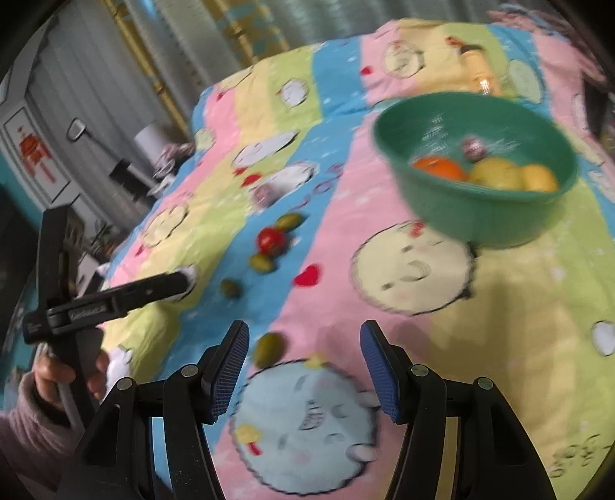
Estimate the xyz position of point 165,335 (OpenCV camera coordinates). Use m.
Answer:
(-0.165, 0.085, 0.236)

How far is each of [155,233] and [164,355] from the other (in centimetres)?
33.1

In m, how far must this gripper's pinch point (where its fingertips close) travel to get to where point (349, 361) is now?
0.043

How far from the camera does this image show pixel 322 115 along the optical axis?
1.628 feet

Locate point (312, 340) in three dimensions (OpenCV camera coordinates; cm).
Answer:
(0.5, 5.7, 16.8)

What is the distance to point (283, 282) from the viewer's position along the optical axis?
22.0 cm

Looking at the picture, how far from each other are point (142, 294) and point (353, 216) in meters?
0.208

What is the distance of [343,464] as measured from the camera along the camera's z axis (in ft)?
0.336

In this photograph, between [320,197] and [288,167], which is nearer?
[320,197]

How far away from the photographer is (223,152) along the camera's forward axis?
60.5 centimetres

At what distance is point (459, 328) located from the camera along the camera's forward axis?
0.426ft

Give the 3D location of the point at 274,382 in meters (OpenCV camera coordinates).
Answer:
(-0.022, 0.086, 0.155)

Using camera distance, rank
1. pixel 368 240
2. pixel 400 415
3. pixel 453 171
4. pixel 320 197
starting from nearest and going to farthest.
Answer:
pixel 400 415, pixel 453 171, pixel 368 240, pixel 320 197

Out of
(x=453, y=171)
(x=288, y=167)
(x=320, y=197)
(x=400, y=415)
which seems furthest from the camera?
(x=288, y=167)

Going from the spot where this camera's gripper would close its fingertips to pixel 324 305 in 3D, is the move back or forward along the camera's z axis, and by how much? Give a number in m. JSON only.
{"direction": "forward", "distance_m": 0.057}

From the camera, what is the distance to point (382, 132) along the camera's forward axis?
0.658 feet

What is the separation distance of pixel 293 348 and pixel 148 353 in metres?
0.196

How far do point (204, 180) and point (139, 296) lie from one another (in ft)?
1.489

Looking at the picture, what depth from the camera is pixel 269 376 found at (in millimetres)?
159

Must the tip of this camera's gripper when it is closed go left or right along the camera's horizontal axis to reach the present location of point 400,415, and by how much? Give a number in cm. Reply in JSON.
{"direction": "right", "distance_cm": 2.9}

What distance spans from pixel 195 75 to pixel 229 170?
830mm

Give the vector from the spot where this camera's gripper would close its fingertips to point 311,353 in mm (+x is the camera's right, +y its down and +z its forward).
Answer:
(3, 27, 31)

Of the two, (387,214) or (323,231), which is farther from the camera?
(323,231)

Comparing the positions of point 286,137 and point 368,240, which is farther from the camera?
point 286,137

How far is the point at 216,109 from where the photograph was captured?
0.570 meters

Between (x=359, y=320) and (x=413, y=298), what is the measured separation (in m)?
0.044

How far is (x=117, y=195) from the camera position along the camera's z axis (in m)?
1.558
